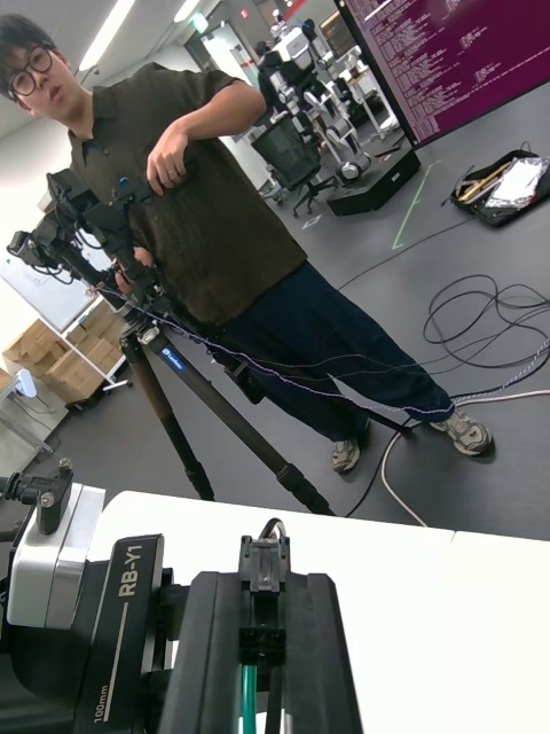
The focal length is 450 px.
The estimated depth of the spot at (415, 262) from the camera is 264.6 centimeters.
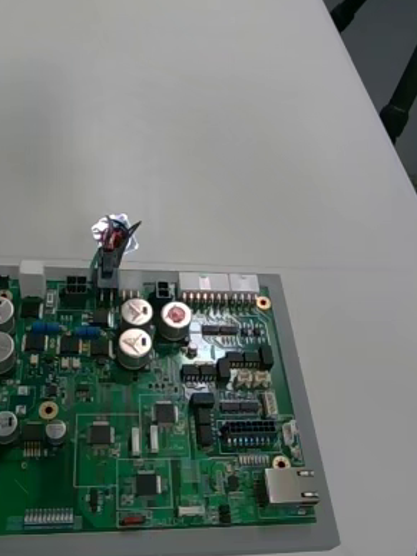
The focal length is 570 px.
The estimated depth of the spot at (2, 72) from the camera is 68.8 centimeters.
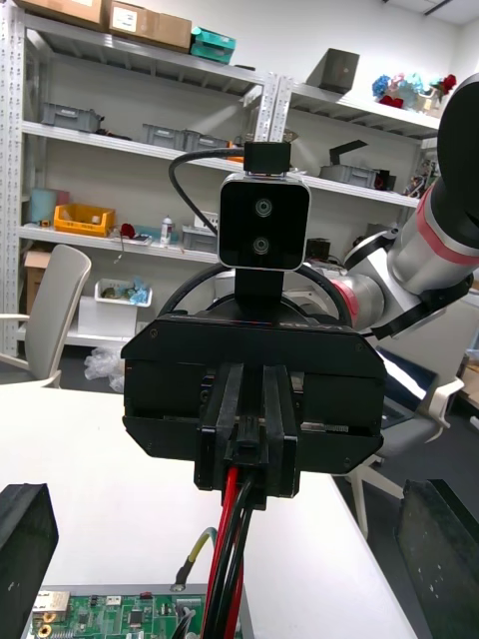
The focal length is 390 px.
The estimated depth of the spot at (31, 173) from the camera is 241.0 centimeters.
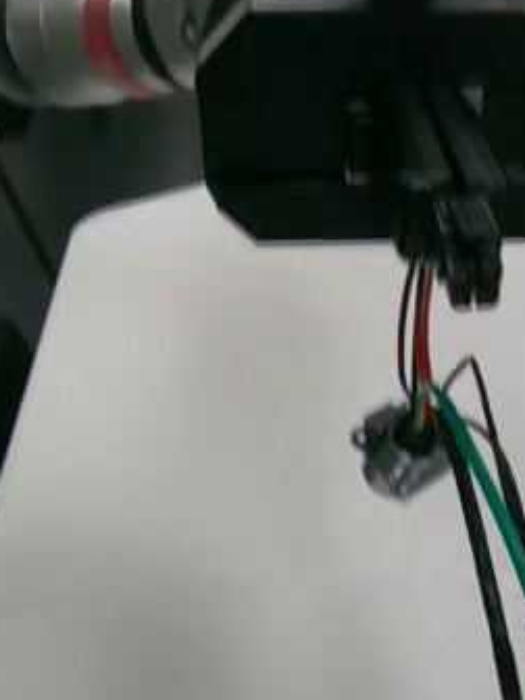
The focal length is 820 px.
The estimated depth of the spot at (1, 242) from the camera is 330.7 centimeters.
